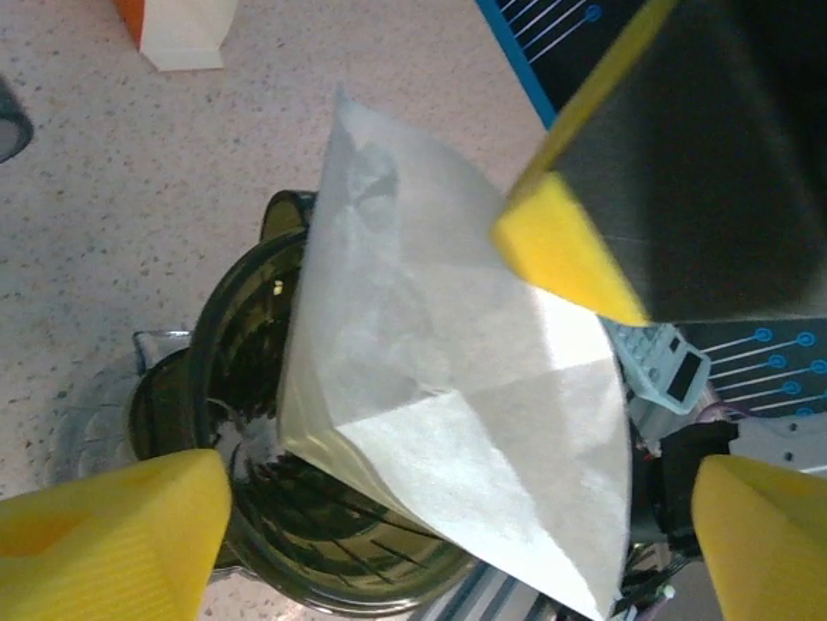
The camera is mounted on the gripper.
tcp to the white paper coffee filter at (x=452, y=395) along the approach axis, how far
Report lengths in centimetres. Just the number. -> 2.9
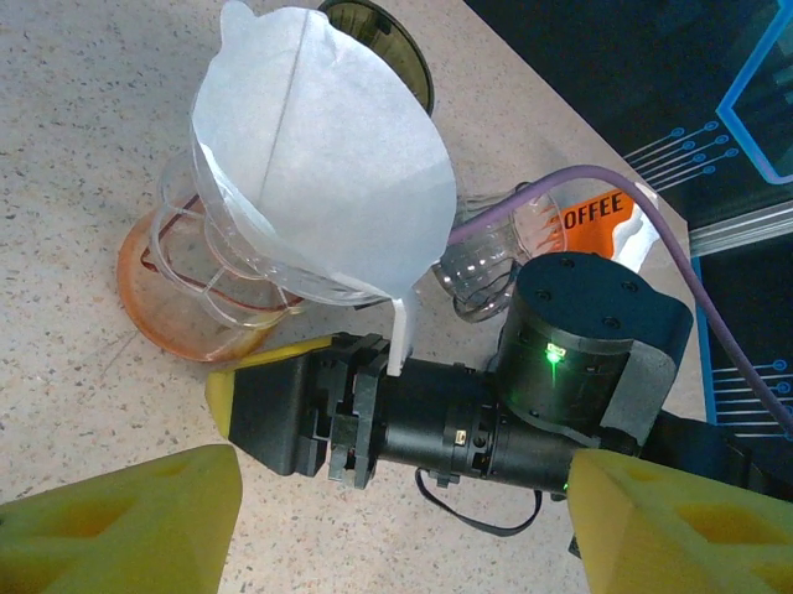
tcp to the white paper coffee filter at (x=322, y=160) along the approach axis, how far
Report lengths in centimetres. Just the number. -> 11.4
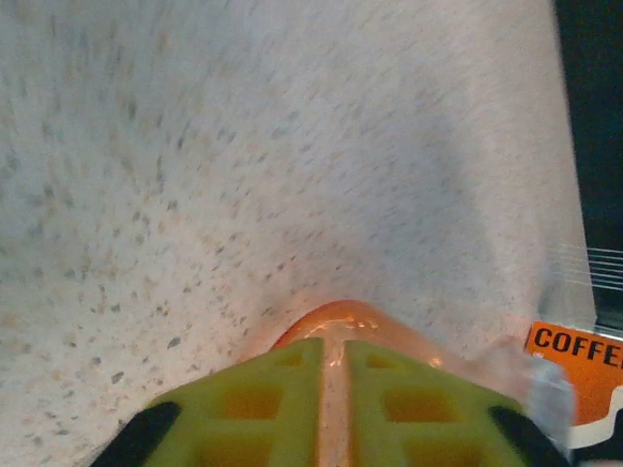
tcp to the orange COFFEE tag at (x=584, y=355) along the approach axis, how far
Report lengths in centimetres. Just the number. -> 23.3
